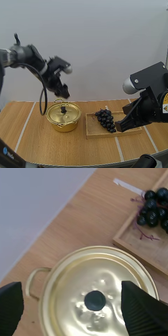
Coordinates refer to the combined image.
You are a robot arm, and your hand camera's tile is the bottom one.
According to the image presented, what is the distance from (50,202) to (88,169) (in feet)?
0.41

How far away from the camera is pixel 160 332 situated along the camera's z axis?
61 mm

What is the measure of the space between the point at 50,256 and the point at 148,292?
0.21 m

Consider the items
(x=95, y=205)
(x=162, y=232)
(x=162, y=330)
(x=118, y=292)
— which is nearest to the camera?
(x=162, y=330)

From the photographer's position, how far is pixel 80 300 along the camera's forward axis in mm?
257

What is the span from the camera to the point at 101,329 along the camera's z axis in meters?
0.24

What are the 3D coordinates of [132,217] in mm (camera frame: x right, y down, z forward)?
(93, -68, 327)

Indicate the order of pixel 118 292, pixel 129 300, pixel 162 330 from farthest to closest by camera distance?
pixel 118 292 → pixel 129 300 → pixel 162 330

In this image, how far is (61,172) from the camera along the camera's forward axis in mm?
335

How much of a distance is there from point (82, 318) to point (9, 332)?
163mm

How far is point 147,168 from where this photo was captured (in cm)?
38.0

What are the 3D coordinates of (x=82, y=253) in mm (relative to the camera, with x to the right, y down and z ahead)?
(-2, 3, 277)

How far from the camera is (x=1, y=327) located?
9.0 cm

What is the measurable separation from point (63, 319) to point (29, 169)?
23.9cm

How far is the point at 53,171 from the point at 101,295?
0.24 meters

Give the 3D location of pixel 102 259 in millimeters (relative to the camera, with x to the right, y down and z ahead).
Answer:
(29, 11, 272)

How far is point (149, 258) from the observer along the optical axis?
0.31 meters

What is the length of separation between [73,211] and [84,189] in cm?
6.4

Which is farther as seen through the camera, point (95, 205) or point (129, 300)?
point (95, 205)

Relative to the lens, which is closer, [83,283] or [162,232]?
[83,283]

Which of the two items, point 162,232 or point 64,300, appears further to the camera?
point 162,232

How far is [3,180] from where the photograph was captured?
9.98 inches

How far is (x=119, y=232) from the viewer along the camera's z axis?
0.33 metres
